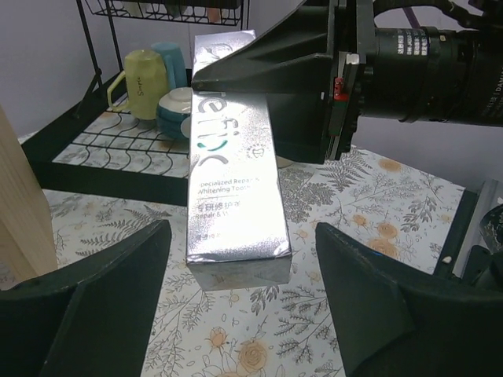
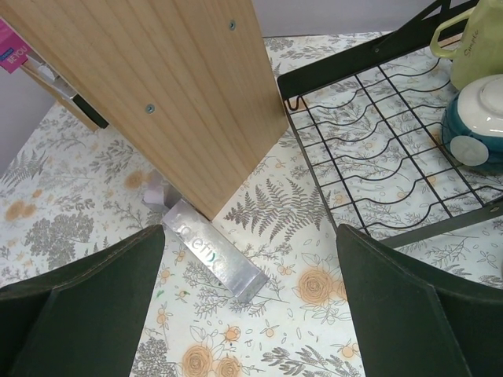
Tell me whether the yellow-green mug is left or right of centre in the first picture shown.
left
